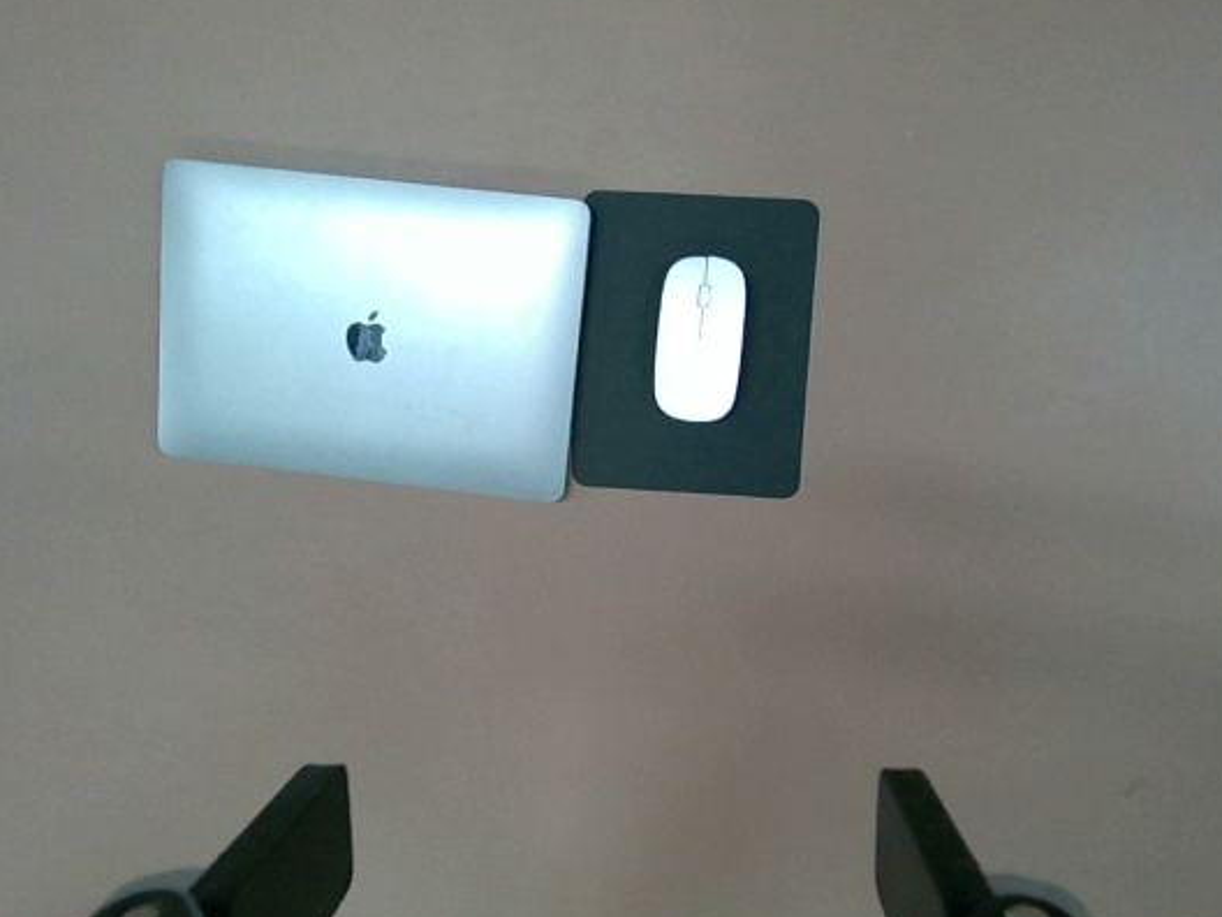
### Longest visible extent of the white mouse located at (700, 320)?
11.2 centimetres.

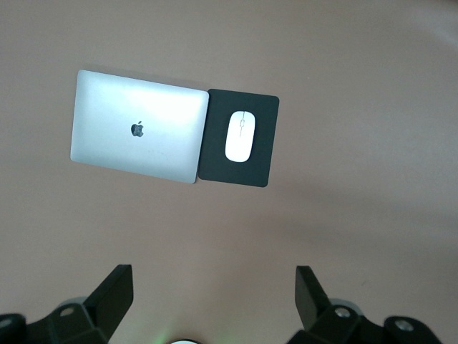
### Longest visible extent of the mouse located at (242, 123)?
11.4 centimetres.

